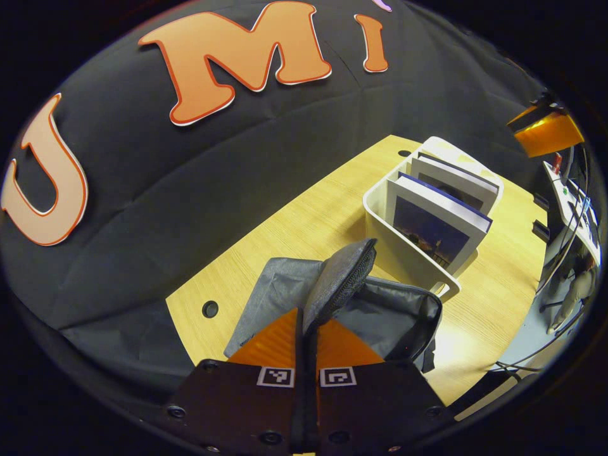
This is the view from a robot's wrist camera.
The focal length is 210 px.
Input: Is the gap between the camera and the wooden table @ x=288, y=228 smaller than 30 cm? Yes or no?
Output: No.
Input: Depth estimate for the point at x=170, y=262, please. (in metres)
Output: 0.447 m, roughly.
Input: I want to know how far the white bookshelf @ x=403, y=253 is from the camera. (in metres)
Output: About 0.329 m.
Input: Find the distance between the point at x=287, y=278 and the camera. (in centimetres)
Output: Somewhere near 45.0 cm.
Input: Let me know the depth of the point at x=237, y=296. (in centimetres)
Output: Its depth is about 48.4 cm.
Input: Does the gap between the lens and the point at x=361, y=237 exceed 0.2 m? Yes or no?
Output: Yes.
